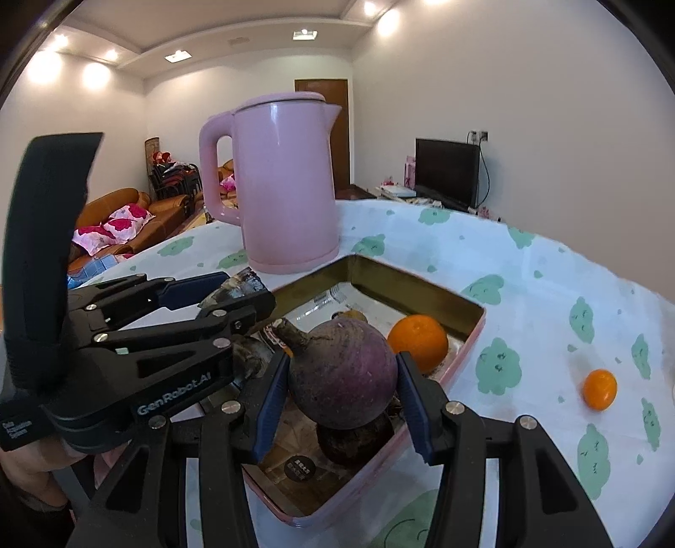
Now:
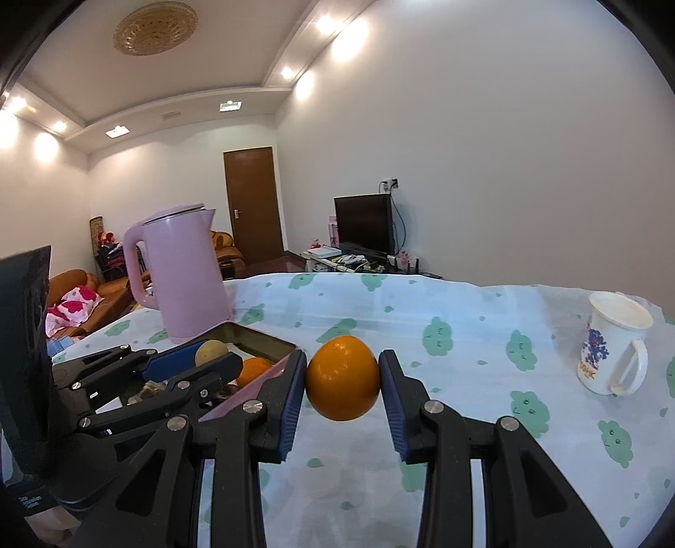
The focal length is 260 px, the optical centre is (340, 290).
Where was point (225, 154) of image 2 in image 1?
[296, 81]
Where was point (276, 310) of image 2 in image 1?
[401, 246]
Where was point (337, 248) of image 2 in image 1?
[411, 189]
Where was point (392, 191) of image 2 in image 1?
[481, 144]
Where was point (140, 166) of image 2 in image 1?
[202, 90]
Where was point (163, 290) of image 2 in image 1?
[254, 198]
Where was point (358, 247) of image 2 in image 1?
[436, 192]
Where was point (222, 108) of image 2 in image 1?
[295, 36]
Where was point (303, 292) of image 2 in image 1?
[438, 231]
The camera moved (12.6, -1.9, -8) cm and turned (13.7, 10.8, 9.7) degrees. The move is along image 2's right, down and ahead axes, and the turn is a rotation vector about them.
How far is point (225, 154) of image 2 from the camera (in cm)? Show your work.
Match in image 1: (296, 81)
Lens distortion: too large to triangulate
Depth: about 361.8 cm
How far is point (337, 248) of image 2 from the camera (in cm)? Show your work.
Match in image 1: (411, 189)
Lens distortion: too large to triangulate
Depth: about 249.9 cm
